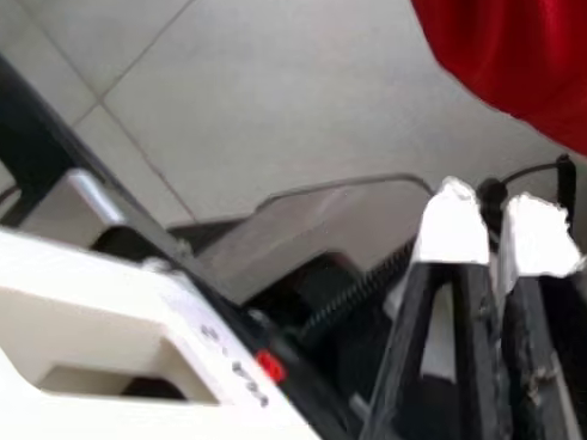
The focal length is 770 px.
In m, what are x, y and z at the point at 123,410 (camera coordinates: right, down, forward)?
(-0.064, 0.074, 0.313)

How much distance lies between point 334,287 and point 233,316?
0.219 meters

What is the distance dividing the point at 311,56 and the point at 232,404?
750mm

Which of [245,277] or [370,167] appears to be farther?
[370,167]

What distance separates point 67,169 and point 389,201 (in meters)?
0.271

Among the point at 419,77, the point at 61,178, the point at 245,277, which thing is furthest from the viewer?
the point at 419,77

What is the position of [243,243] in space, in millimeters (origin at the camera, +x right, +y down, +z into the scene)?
(-45, 22, 760)

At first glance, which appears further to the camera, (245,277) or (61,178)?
(245,277)

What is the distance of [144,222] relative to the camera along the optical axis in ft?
1.744

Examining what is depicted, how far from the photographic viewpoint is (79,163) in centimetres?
54.2

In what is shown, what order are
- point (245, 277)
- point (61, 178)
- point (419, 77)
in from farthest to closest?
point (419, 77), point (245, 277), point (61, 178)

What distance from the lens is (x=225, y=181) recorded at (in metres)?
1.095

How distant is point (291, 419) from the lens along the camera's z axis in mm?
429

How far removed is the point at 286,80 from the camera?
108.7 centimetres

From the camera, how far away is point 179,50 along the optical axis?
1191mm

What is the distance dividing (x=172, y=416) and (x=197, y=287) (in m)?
0.164

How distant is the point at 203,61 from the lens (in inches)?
45.87

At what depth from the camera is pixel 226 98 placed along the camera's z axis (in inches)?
44.40

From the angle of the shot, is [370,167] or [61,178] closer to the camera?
[61,178]

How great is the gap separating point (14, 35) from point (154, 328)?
108.4cm

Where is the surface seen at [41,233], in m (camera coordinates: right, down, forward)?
(-0.157, 0.009, 0.528)

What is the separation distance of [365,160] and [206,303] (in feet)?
1.801

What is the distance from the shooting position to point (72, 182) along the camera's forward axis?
0.528 m
